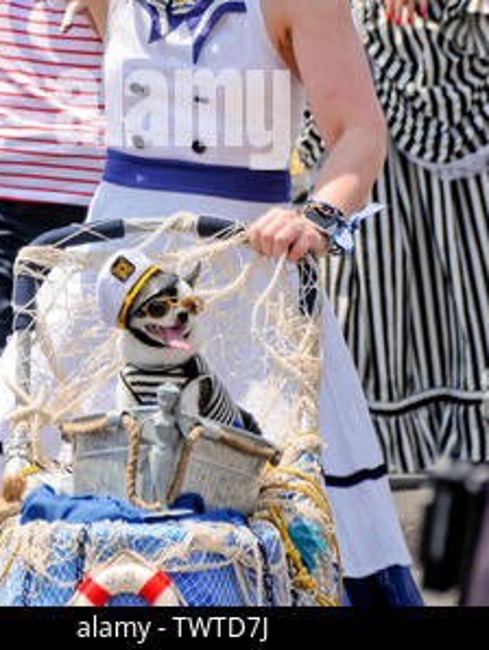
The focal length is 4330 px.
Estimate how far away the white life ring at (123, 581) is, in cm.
642.3
